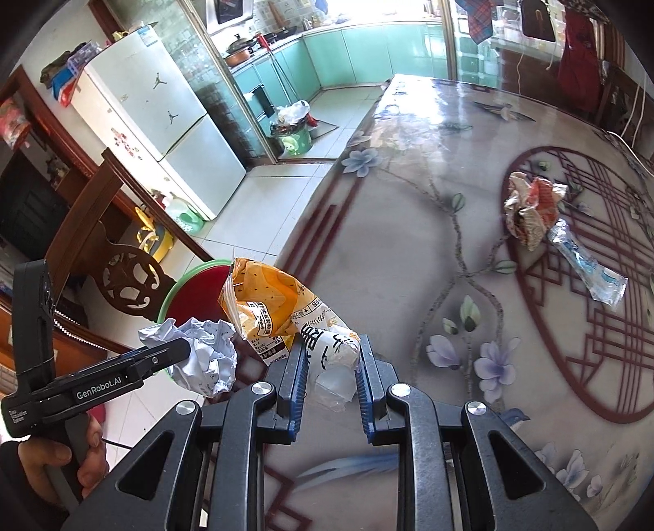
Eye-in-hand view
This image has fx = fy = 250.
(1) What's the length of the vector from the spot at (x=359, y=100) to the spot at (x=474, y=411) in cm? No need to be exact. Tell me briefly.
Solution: They're about 254 cm apart.
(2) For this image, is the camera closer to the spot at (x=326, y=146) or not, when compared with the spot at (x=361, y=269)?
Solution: No
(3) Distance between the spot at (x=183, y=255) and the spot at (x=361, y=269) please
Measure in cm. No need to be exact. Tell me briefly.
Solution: 170 cm or so.
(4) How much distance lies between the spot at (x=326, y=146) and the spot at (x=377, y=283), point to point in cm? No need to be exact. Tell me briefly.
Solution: I get 171 cm.
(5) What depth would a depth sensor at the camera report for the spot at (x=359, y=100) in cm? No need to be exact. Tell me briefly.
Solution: Around 194 cm.
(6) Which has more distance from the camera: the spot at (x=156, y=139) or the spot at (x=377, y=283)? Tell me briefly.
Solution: The spot at (x=156, y=139), by depth.
